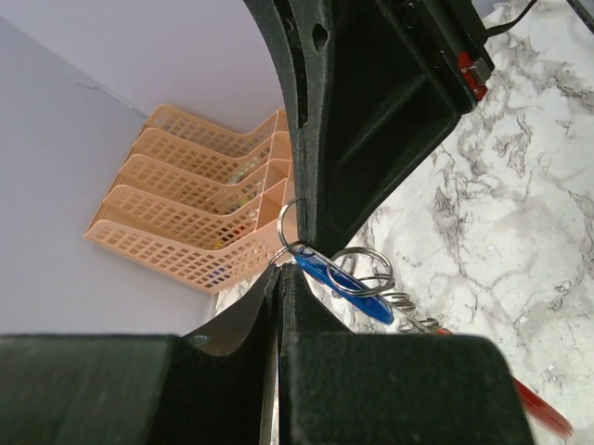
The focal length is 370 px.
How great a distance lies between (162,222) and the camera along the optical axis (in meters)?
0.716

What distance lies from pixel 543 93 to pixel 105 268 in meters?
0.717

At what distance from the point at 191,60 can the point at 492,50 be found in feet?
1.766

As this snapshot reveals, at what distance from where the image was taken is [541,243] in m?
0.342

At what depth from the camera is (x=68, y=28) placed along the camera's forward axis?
0.685m

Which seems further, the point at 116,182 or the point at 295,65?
the point at 116,182

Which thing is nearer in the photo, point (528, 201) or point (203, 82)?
point (528, 201)

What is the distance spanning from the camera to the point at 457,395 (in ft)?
0.098

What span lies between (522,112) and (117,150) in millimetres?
729

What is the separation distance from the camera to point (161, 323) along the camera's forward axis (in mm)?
691

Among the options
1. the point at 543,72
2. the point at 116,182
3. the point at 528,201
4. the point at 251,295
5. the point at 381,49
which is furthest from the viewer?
the point at 116,182

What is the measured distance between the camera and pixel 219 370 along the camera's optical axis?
45mm

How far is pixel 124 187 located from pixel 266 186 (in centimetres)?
25.2

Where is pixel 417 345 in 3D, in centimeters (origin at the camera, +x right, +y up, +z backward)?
(1.1, -1.1, -3.3)

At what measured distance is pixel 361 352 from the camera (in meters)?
0.032

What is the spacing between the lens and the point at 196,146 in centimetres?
76.1

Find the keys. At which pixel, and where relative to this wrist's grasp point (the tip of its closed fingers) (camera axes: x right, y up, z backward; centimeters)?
(344, 282), offset (2.4, -0.3, 0.8)

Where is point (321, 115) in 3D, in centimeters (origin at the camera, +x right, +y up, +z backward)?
(0.8, 4.0, -13.1)
